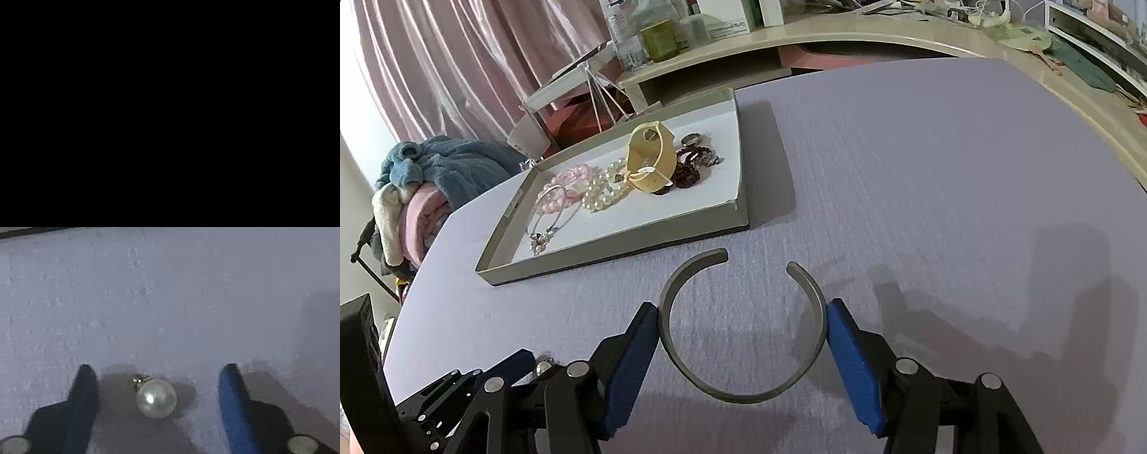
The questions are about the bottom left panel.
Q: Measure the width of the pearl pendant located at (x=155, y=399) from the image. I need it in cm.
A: 1.4 centimetres
